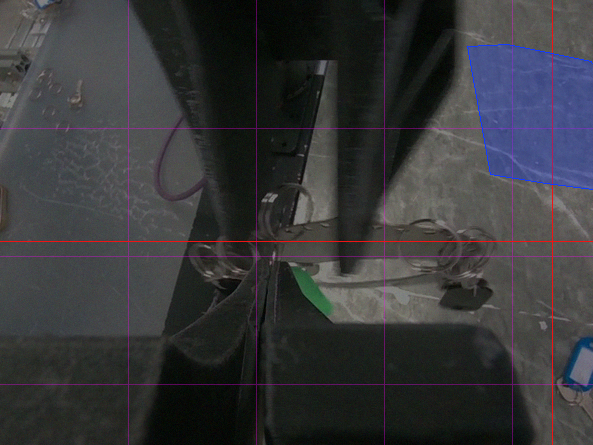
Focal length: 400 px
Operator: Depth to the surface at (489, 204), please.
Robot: 0.415 m
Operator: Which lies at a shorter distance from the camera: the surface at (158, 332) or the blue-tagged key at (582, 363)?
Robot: The blue-tagged key at (582, 363)
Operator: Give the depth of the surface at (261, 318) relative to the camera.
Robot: 0.092 m
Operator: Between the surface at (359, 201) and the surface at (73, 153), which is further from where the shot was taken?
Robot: The surface at (73, 153)
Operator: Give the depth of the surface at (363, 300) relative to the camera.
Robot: 0.413 m
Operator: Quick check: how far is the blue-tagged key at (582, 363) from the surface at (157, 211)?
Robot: 0.468 m
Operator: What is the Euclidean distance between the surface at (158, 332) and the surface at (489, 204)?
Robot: 0.382 m
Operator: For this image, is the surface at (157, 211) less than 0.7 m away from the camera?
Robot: Yes
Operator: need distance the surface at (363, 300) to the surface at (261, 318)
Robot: 0.335 m
